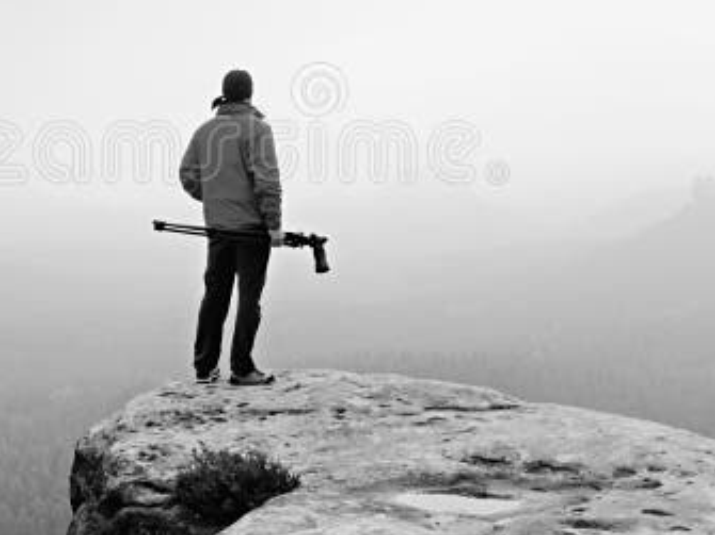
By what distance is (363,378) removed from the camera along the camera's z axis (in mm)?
13639

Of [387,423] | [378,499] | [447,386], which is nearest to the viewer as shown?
[378,499]

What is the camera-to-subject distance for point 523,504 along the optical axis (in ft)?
27.6

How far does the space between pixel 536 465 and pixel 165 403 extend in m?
5.02

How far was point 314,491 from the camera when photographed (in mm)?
8674

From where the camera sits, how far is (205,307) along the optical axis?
491 inches

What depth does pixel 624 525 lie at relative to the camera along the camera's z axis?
7.37 metres

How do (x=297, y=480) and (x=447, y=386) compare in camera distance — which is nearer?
(x=297, y=480)

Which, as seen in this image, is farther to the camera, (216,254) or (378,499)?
(216,254)

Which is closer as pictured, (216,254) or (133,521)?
(133,521)

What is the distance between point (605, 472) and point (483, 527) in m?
2.25

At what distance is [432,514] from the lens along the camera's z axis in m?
8.04

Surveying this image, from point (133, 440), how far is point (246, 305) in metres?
2.79

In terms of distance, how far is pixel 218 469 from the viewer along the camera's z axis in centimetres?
912

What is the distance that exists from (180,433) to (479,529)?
4458 millimetres

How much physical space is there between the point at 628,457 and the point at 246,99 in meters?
6.85

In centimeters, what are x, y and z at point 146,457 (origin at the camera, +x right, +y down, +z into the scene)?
(-271, 234, 976)

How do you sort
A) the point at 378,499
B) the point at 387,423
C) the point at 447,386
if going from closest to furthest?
the point at 378,499, the point at 387,423, the point at 447,386

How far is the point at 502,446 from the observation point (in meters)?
10.3

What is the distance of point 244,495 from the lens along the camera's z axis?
352 inches

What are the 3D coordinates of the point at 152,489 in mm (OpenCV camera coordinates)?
(-2483, 2564, 9278)

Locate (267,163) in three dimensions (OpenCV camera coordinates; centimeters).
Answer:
(-143, -154, 1152)

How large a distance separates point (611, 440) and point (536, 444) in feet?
2.63
